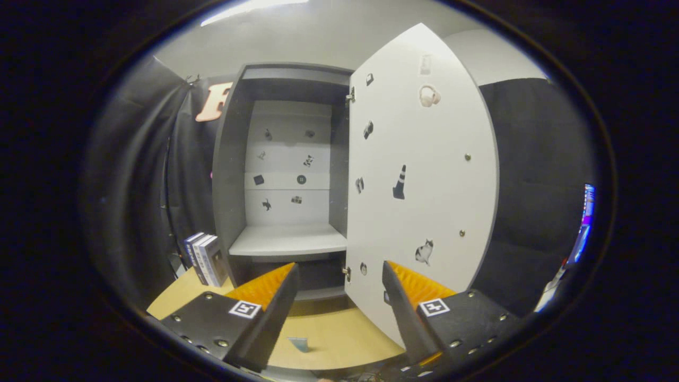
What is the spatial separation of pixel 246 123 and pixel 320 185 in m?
0.436

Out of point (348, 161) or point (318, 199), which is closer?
point (348, 161)

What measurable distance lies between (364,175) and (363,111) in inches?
7.70

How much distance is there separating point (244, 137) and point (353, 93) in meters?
0.429

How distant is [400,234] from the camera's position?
0.289 meters

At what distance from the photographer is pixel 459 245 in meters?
0.180

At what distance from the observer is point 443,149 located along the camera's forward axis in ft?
0.670

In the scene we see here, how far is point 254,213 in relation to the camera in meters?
0.636

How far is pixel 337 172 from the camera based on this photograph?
2.103 feet

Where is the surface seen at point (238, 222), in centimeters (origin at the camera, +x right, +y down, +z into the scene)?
(-35.8, 9.6, 50.7)

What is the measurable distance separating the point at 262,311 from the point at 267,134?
0.730m

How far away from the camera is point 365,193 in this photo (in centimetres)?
39.5

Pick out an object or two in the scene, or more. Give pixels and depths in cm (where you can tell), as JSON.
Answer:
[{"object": "lit screen", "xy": [583, 223]}, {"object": "back panel", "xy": [289, 159], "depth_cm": 67.8}, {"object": "cat", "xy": [424, 251], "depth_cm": 23.5}, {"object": "cabinet door", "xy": [424, 180], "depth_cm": 24.1}, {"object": "wooden table", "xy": [339, 334]}, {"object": "shelf", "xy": [289, 240], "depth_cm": 50.4}]

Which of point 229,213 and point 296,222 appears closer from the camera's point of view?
point 229,213

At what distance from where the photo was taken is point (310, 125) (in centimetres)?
69.7

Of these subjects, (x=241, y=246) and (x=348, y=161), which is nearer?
(x=241, y=246)

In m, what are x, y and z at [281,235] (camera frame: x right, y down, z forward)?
(-0.208, 0.144, 0.539)

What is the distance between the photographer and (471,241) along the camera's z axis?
164 millimetres
